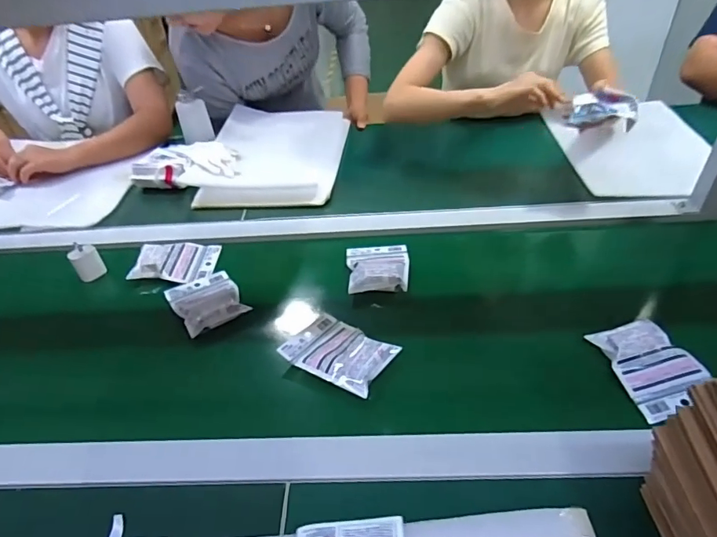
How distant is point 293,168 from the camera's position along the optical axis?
1.046m

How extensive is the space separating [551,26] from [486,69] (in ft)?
0.455

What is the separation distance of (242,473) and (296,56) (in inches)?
35.75

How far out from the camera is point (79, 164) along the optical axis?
1.069 metres

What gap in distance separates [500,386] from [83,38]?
114.6cm

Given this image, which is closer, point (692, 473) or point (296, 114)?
point (692, 473)

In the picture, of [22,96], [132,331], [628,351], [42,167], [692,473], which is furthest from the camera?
[22,96]

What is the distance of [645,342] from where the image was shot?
0.565 metres

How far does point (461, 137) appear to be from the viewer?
1.090 m

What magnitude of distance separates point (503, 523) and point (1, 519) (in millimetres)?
573

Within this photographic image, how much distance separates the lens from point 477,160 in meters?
1.003

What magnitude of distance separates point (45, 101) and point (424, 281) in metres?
0.988

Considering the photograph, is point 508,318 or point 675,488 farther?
point 508,318

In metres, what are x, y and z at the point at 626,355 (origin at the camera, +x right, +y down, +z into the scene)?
(0.314, 0.104, 0.555)

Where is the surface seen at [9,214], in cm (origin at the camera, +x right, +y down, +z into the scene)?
(-68.2, -10.1, 95.2)

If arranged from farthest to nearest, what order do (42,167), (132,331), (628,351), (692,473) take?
(42,167) → (132,331) → (628,351) → (692,473)

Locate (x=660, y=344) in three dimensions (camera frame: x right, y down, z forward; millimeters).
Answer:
(360, 93, 566)

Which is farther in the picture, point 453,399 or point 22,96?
point 22,96

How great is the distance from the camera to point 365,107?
3.963ft

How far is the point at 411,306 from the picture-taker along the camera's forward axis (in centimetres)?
124.8

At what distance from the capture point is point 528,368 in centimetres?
75.7

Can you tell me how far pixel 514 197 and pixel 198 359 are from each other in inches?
24.85

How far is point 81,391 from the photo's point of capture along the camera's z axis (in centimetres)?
68.4
